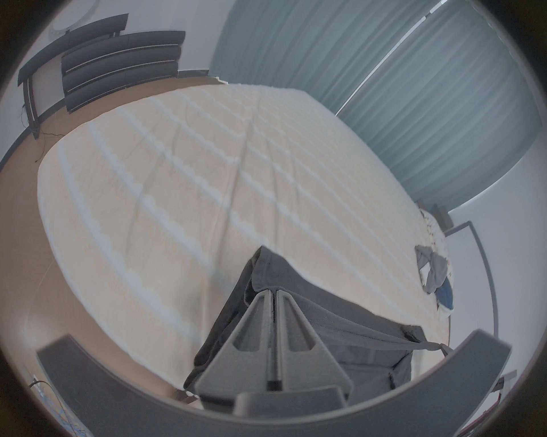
Between pixel (293, 225) and pixel (337, 185), the one lying at greater depth is pixel (337, 185).
Pixel (271, 186) appears at a camera distance of 268 mm.
When pixel (221, 251) and pixel (356, 275) are compared by camera distance, the farther is pixel (356, 275).
Comparing pixel (194, 124) with pixel (402, 151), the nearer to the camera is pixel (194, 124).
The estimated distance from pixel (402, 151) to pixel (293, 225) is 1586 mm.
